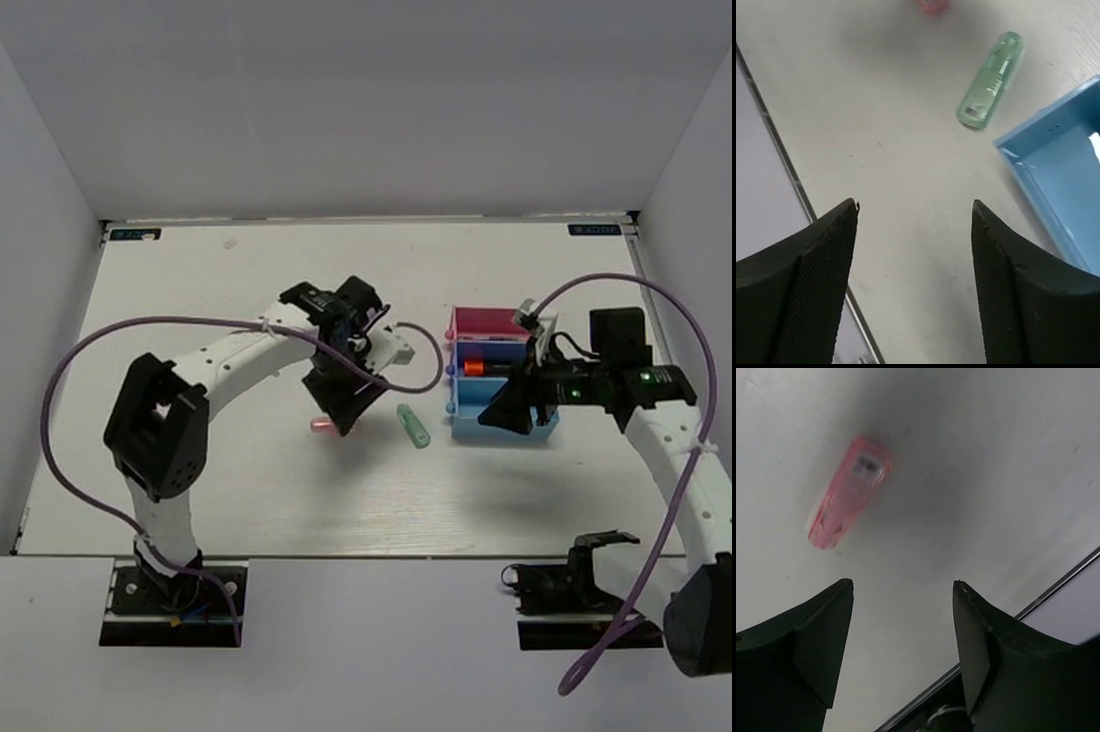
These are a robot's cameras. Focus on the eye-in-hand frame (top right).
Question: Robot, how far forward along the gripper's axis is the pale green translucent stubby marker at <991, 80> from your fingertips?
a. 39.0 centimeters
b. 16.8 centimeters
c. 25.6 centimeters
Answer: b

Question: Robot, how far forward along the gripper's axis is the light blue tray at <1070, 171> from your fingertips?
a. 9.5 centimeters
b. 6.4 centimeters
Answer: a

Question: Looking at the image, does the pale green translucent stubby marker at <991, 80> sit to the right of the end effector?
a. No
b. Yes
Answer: b

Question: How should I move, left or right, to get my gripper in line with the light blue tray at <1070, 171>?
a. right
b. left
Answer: a

